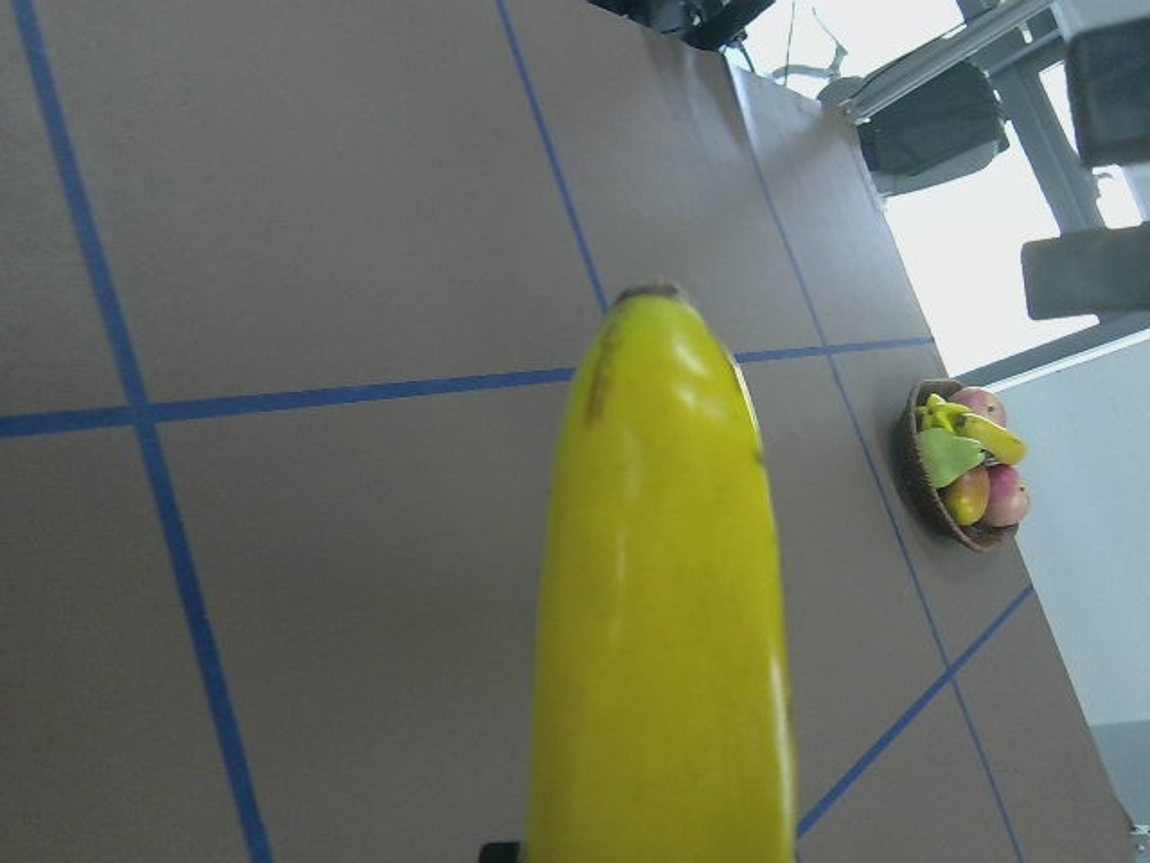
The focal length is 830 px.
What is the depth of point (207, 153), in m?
0.483
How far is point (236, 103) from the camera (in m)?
0.509
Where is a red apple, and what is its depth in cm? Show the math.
Location: (1008, 504)
Edge pixels: (1004, 525), (1012, 467)
Size in pixels = sqrt((1012 - 1004)^2 + (525 - 467)^2) = 59 px
True size ≈ 7.7 cm
Depth = focal length * true size / size in pixels = 830 * 7.7 / 59 = 108.3 cm
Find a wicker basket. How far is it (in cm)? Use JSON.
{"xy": [980, 538], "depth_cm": 106.2}
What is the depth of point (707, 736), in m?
0.117
